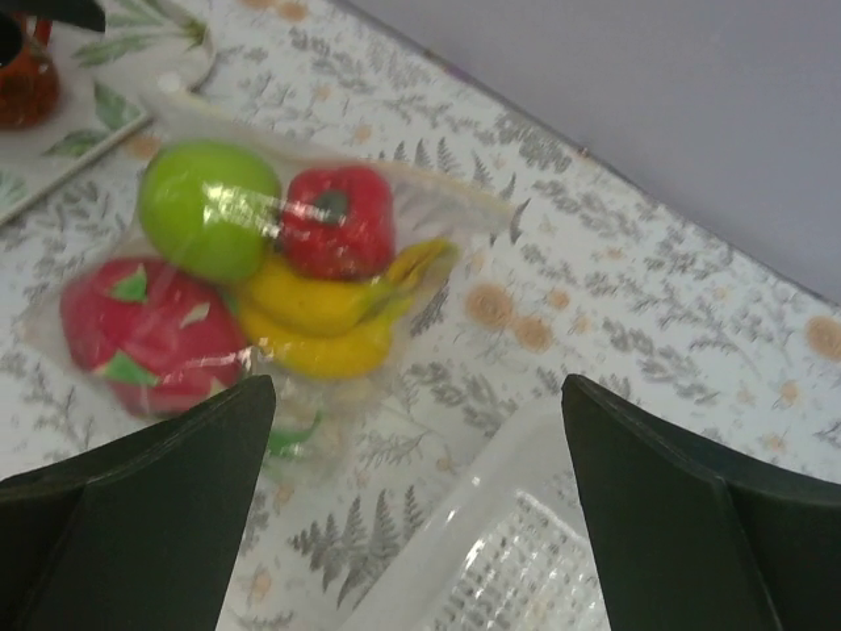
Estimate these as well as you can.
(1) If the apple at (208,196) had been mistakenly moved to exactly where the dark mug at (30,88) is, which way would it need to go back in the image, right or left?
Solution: right
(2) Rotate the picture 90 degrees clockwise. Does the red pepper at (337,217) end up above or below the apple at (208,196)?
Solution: below
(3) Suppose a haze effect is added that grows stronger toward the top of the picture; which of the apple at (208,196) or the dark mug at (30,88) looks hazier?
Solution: the dark mug
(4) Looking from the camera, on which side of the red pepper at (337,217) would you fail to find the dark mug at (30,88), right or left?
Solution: right
